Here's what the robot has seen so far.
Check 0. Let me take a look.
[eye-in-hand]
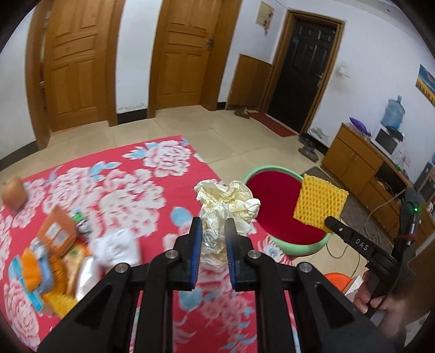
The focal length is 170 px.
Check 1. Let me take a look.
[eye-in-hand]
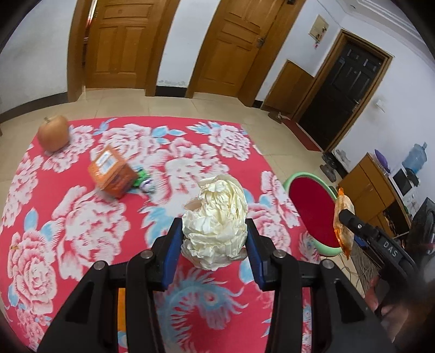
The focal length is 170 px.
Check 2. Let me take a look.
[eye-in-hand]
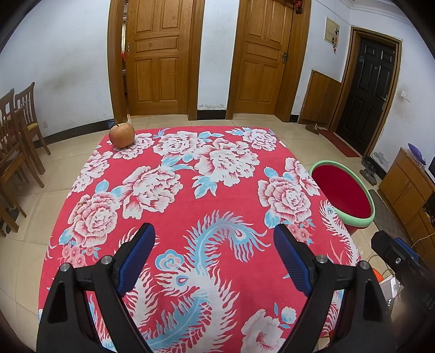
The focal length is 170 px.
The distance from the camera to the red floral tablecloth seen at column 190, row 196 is 0.29 m.
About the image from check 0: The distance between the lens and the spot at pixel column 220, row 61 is 1.74 m.
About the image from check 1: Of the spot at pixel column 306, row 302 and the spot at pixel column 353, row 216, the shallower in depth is the spot at pixel column 353, row 216.
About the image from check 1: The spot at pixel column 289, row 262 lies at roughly 0.07 m from the camera.
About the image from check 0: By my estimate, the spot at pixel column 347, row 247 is 0.89 m from the camera.
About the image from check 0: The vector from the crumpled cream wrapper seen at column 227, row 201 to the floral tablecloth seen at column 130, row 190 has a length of 0.21 m.
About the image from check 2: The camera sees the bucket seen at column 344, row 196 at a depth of 0.45 m.
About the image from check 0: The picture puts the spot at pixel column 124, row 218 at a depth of 0.23 m.
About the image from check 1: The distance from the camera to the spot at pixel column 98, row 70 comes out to 1.20 m.
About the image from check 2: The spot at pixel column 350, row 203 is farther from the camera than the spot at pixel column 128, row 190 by 0.14 m.
